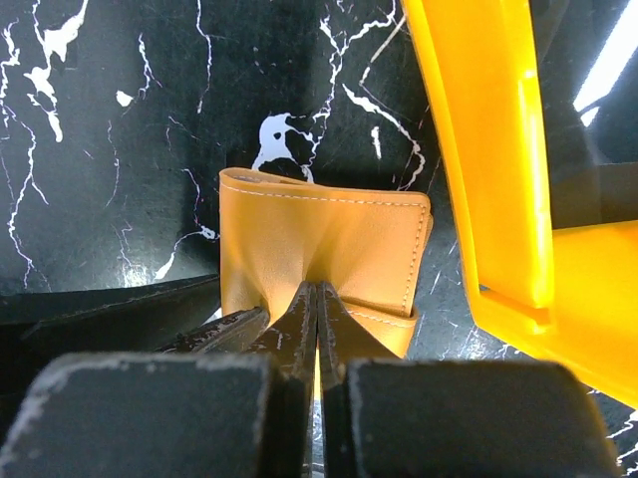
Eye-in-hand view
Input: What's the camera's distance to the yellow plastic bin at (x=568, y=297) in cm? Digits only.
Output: 10.8
